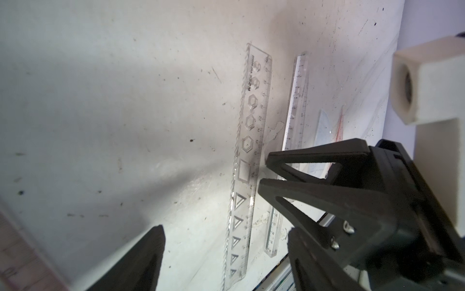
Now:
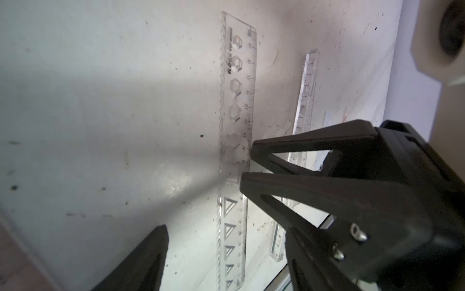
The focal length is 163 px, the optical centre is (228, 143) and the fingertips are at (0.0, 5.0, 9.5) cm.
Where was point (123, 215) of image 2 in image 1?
[118, 215]
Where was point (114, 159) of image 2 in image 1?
[109, 165]
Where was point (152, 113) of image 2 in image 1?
[144, 122]
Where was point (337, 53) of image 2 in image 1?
[331, 53]
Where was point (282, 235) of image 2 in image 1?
[276, 232]
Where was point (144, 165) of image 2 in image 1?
[136, 169]
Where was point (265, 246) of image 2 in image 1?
[259, 242]
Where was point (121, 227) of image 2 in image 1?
[117, 225]
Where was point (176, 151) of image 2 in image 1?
[167, 156]
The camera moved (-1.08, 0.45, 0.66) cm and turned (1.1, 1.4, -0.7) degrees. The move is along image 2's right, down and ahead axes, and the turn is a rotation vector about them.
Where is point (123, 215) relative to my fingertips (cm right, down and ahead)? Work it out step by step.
In image 1: (118, 215)
Lens distortion: small
Corrected for the turn = (118, 215) rotated by (-1.1, -1.4, 0.7) degrees = (110, 219)
Parallax in x = 110 - 123 = -13 px
Pixels from centre = 110 - 228 = -118 px
Depth = (focal length * move right - pixels from centre * move ahead) / parallax = (163 * (-1.08) - (-118) * 0.66) / (-13) = (-176.04 - (-77.88)) / (-13) = -98.16 / (-13) = 7.6 cm
Right of the camera ≈ -4.9 cm
Down from the camera ≈ 3.1 cm
Offset = (right, down, depth) - fingertips = (-4.9, 3.1, 7.6) - (0.0, 5.0, 9.5) = (-4.9, -1.9, -1.9) cm
Would closing now pinch that exact spot? no
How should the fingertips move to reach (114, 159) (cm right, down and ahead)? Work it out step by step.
In image 1: (109, 165)
Lens distortion: small
Corrected for the turn = (109, 165) rotated by (-1.1, -1.4, 0.7) degrees = (102, 167)
Parallax in x = 102 - 114 = -12 px
Pixels from centre = 102 - 228 = -126 px
Depth = (focal length * move right - pixels from centre * move ahead) / parallax = (163 * (-1.08) - (-126) * 0.66) / (-12) = (-176.04 - (-83.16)) / (-12) = -92.88 / (-12) = 7.7 cm
Right of the camera = (x - centre x) * depth / focal length = (114 - 228) * 7.7 / 163 = -5.4 cm
Down from the camera = (y - centre y) * depth / focal length = (159 - 143) * 7.7 / 163 = 0.8 cm
Offset = (right, down, depth) - fingertips = (-5.4, 0.8, 7.7) - (0.0, 5.0, 9.5) = (-5.4, -4.2, -1.8) cm
Would closing now pinch that exact spot? no
